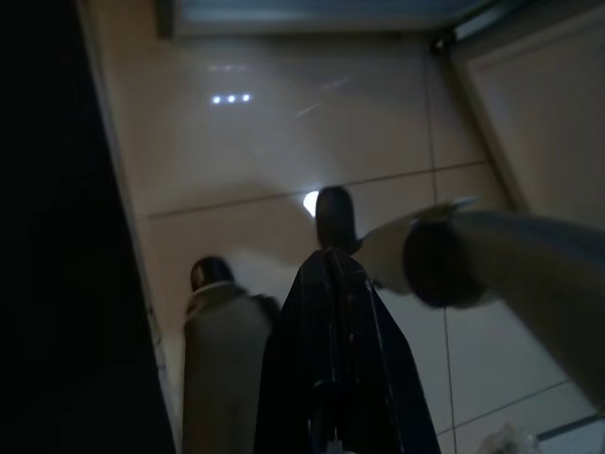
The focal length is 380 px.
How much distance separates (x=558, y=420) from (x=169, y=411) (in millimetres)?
997

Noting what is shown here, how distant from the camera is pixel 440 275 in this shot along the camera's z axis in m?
0.313

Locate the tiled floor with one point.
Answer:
(283, 170)

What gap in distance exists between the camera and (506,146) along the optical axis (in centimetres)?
67.9

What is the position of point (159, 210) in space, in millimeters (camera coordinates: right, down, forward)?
(-209, -23, 547)

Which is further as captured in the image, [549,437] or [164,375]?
[549,437]

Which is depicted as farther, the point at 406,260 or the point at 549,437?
the point at 549,437

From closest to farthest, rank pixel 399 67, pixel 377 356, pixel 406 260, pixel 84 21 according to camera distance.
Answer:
pixel 377 356 < pixel 406 260 < pixel 84 21 < pixel 399 67

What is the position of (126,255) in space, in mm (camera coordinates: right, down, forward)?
(-243, 40, 513)

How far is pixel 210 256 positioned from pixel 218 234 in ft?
0.123

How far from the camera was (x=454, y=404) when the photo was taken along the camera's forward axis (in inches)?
32.35

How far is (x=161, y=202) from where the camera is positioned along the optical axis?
0.548 m

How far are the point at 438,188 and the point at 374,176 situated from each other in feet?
0.493

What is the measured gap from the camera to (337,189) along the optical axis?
0.665 metres

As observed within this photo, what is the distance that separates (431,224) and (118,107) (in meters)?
0.446

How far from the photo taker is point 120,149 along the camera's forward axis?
0.522 meters

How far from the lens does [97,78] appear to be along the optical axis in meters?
0.503

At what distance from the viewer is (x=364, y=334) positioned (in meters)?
0.071
